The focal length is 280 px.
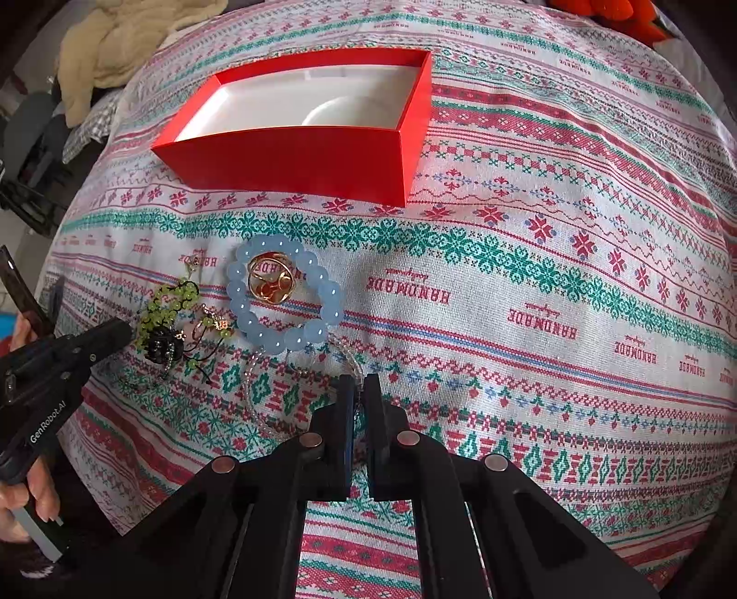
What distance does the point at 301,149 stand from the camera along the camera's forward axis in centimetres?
12.6

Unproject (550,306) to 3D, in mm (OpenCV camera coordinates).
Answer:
(97, -3, 123)

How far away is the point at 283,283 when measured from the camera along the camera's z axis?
154mm

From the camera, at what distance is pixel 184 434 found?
128 millimetres

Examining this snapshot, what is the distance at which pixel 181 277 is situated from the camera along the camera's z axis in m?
0.172

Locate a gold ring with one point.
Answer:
[270, 284]

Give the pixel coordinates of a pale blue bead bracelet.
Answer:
(283,341)

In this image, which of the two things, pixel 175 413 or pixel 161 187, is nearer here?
pixel 175 413

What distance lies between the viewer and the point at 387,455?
0.242ft

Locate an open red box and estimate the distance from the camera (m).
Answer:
(295,161), 0.137 m

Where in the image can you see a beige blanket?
(124, 41)

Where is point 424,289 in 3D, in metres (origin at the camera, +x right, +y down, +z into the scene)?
(0.031, -0.011, 0.135)

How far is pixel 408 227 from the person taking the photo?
13.8 cm

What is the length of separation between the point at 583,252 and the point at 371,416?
14.3 cm

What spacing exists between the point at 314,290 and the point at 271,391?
59mm

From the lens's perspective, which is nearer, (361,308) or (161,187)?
(361,308)

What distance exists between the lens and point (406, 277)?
13.7cm

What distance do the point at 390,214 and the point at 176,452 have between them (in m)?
0.188

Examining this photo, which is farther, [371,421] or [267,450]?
[267,450]

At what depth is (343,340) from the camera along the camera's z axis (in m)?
0.142

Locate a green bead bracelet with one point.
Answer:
(170,300)

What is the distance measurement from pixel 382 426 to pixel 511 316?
0.086 meters
